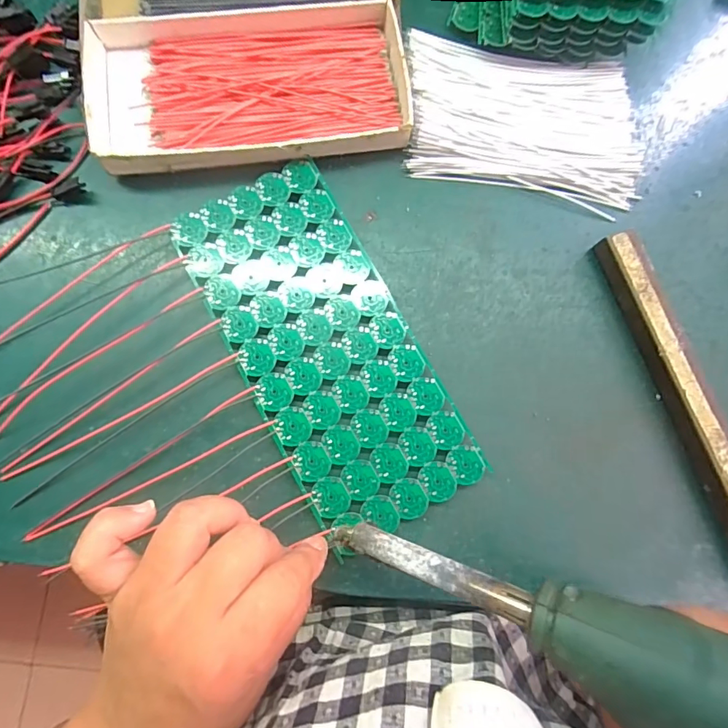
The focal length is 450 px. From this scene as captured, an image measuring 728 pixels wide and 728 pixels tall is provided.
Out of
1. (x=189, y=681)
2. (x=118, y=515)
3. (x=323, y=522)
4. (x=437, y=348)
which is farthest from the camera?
(x=437, y=348)

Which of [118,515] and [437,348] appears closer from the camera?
[118,515]

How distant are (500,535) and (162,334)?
228mm

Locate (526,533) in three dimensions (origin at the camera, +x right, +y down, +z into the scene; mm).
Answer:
(93, 97, 261)

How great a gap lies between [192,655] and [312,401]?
0.128 meters

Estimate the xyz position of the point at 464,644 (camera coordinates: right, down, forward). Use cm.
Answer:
(4.4, 12.3, 19.9)

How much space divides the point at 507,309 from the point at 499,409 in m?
0.063

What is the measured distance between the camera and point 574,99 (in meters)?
0.298

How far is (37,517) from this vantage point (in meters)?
0.248

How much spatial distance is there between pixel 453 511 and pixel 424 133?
22.7cm

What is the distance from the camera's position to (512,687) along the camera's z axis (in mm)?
214

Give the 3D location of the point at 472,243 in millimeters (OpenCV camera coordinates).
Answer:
(69, -76, 287)

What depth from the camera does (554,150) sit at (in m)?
0.289

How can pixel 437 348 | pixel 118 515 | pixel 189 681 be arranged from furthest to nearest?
pixel 437 348 > pixel 118 515 > pixel 189 681

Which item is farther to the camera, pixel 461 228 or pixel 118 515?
pixel 461 228

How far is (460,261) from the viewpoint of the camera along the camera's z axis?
0.285m

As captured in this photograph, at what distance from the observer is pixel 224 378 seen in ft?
0.875

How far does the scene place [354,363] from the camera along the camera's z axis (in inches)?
10.35

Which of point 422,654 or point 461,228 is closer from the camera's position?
point 422,654

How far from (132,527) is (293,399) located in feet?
0.327

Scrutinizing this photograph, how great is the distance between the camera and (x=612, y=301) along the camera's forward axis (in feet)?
0.941

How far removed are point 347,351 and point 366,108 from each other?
0.507 ft

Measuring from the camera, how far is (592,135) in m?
0.292
